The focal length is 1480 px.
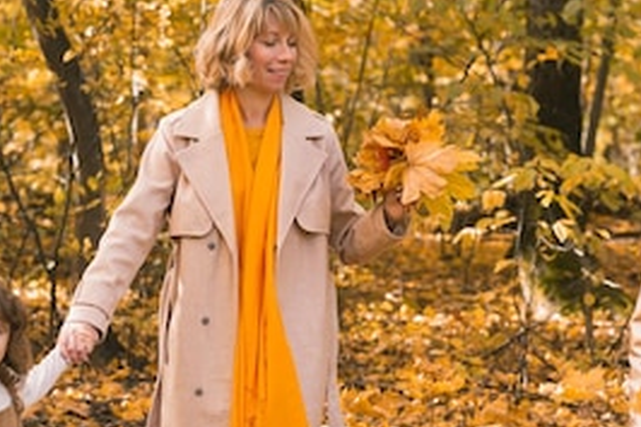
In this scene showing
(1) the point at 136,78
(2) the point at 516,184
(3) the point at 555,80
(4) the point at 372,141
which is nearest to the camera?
(4) the point at 372,141

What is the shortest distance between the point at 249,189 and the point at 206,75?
0.32 m

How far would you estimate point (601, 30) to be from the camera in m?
9.51

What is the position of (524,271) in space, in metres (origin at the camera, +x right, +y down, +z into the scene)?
(1.26, 0.36, 9.14)

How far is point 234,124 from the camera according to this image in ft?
12.7

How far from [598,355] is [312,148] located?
4.92m

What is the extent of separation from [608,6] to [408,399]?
3322 millimetres

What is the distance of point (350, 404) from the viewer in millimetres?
3693

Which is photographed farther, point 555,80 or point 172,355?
point 555,80

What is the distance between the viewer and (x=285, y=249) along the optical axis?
3833 millimetres

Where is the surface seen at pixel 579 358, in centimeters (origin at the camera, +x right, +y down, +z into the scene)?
(153, 85, 866)

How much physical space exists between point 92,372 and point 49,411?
915 millimetres

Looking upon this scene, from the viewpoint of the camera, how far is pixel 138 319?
943 cm

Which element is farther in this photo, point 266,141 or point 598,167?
point 598,167

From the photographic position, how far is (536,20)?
9332 millimetres

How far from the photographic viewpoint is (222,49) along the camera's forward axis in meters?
3.82

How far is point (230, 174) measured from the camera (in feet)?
12.6

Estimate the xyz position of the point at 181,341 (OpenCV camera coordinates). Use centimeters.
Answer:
(-35, 32, 379)

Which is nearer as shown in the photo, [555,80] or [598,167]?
[598,167]

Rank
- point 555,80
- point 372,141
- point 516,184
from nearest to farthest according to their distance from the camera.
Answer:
point 372,141 → point 516,184 → point 555,80

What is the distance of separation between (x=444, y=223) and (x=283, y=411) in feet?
2.47

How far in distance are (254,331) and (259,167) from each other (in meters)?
0.42

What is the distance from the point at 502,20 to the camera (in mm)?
8161
